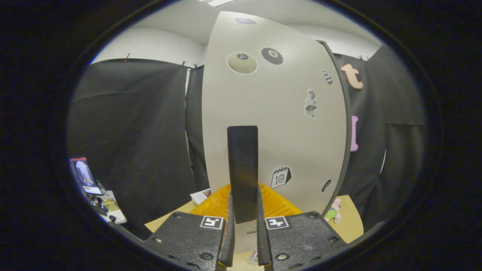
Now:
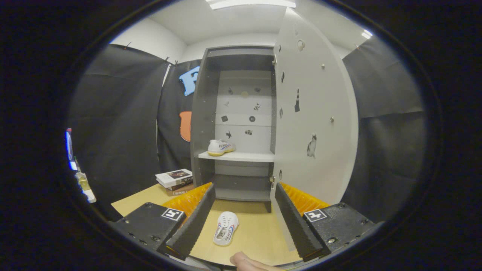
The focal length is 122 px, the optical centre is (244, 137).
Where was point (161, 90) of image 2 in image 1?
[185, 98]
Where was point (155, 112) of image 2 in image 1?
[182, 123]
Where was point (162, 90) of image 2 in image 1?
[187, 99]
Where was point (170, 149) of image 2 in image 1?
[203, 160]
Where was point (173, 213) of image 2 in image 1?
on the gripper
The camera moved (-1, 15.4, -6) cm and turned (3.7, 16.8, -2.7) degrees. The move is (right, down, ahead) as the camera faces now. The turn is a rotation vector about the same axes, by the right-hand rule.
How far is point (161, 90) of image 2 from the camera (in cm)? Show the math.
In image 1: (185, 98)
Lens distortion: too large to triangulate
Depth by eye ≈ 92.4 cm
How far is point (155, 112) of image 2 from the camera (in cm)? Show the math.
In image 1: (182, 123)
Lens distortion: too large to triangulate
Depth by eye ≈ 90.6 cm
